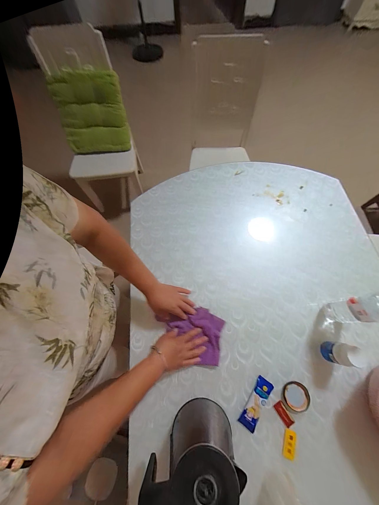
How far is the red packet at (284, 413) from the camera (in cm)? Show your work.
Opposite edges: (276, 402), (291, 426)
Actual span ~ 7.2 cm
Span in pixels = sqrt((291 - 276)**2 + (426 - 402)**2) = 28 px
Focal length ~ 180 px
Depth = focal length * actual span / span in pixels = 180 * 7.2 / 28 = 46.3 cm
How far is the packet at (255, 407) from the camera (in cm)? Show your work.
Opposite edges: (267, 380), (245, 427)
Actual span ~ 13.5 cm
Span in pixels = sqrt((267 - 245)**2 + (427 - 380)**2) = 52 px
Depth = focal length * actual span / span in pixels = 180 * 13.5 / 52 = 46.7 cm
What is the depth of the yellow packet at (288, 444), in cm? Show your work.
Opposite edges: (291, 429), (288, 460)
Actual span ~ 7.6 cm
Span in pixels = sqrt((291 - 288)**2 + (460 - 429)**2) = 31 px
Depth = focal length * actual span / span in pixels = 180 * 7.6 / 31 = 44.1 cm
